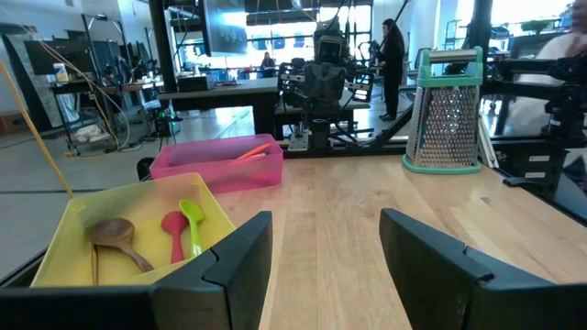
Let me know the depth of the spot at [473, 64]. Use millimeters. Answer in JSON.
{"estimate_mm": 577}
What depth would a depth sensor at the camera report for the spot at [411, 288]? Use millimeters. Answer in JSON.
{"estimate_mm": 83}
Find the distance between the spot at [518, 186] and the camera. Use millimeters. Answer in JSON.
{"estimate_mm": 534}
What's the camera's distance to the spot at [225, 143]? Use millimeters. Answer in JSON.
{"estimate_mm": 760}
